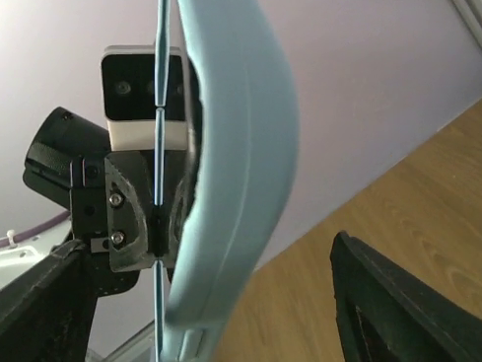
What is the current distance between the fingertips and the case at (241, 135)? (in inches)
2.4 in
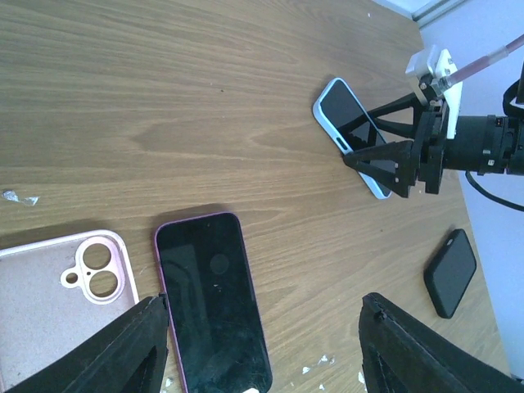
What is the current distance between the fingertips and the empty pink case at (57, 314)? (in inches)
5.8 in
